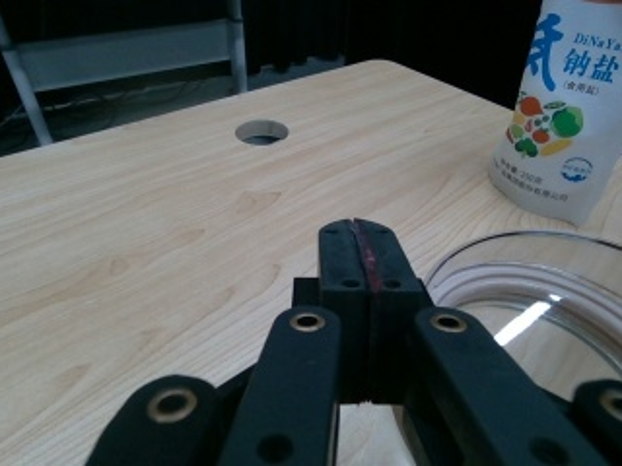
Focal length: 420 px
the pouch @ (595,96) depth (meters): 0.26
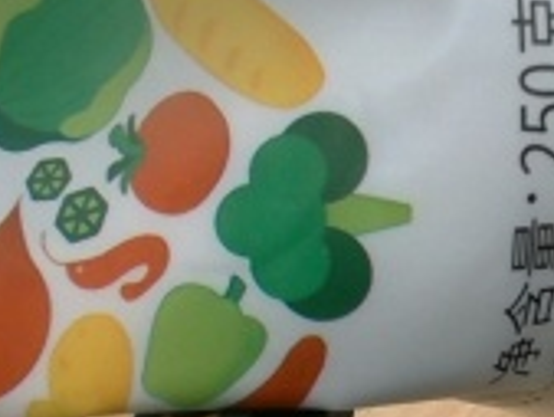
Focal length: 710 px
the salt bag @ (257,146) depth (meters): 0.07
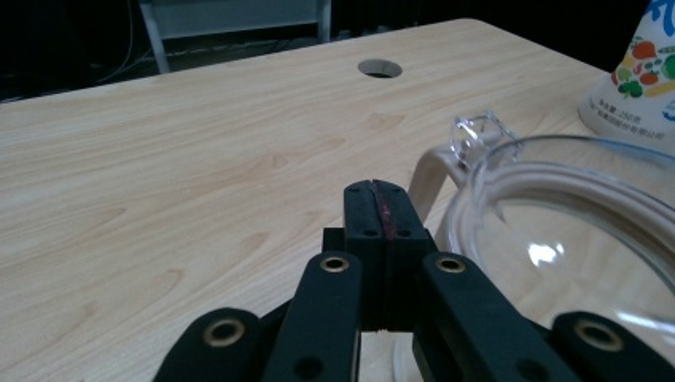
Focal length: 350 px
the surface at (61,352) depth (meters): 0.15
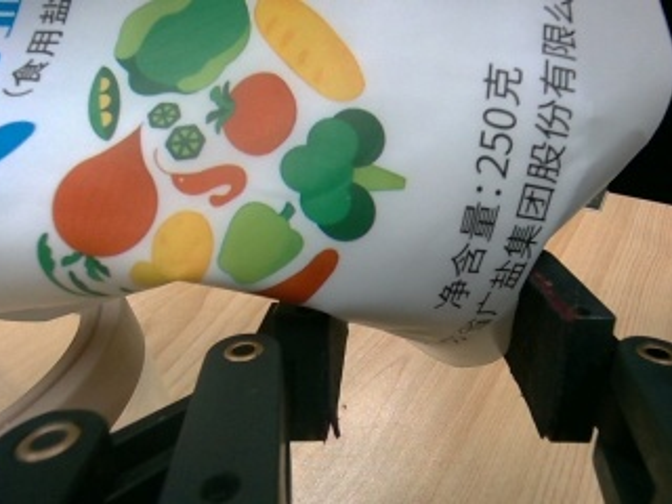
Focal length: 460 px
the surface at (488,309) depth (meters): 0.07
